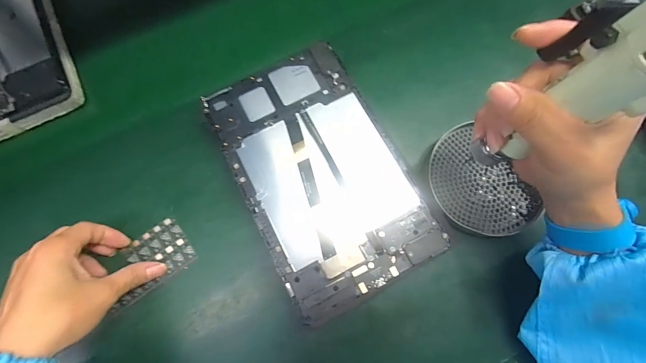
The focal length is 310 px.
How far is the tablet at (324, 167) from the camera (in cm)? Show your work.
Opposite edges: (246, 76), (378, 291)
True span ~ 24.3 cm
Span in pixels = sqrt((378 - 246)**2 + (291 - 76)**2) = 252 px
Depth = focal length * true span / span in pixels = 310 * 24.3 / 252 = 29.9 cm
